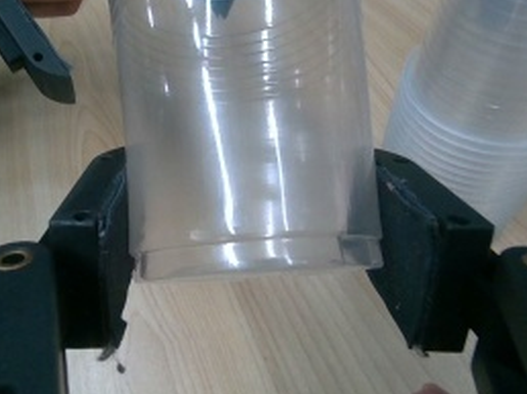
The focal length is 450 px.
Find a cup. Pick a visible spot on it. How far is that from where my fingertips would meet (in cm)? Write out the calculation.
Where the fingertips would meet: at (238, 186), depth ≈ 11.2 cm
Cup: at (242, 101), depth ≈ 7.7 cm
Forward = object depth - fingertip depth = 7.7 - 11.2 = -3.5 cm
Right of the fingertips ≈ -0.2 cm
Down from the fingertips ≈ -1.7 cm
Straight-line distance = √(forward² + right² + down²) = √((-3.5)² + (-0.2)² + (-1.7)²) = 3.9 cm
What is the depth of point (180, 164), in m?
0.079
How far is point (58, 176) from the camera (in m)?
0.308
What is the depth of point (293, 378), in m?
0.209
